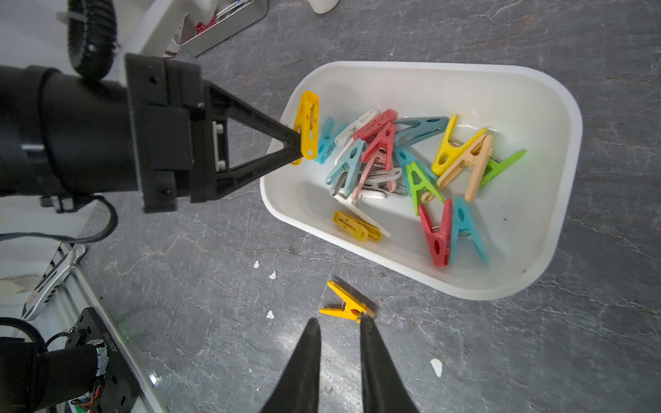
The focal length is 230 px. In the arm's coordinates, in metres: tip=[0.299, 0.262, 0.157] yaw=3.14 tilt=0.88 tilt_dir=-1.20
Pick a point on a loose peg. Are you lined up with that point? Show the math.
Loose peg: at (349, 307)
Going straight down, the gripper lands at: (397, 307)
Gap right in the image: about -0.044 m
Gap up in the image: about 0.000 m
Image right, in the arm's axes = (cos(yaw), sin(yaw)) = (cos(3.14), sin(3.14)) = (-1.000, 0.002)
Image up, in the arm's axes = (-sin(yaw), cos(yaw)) = (-0.002, -1.000)
Move = gap right * image right + gap up * image up = -0.044 * (-1.000, 0.002) + 0.000 * (-0.002, -1.000) = (0.044, 0.000) m
Goal = tip + move = (0.299, 0.262) + (0.044, 0.000) = (0.343, 0.262) m
Length of the move = sqrt(0.044^2 + 0.000^2) = 0.044 m
Lined up (within 0.02 m)? 0.044 >= 0.02, so no
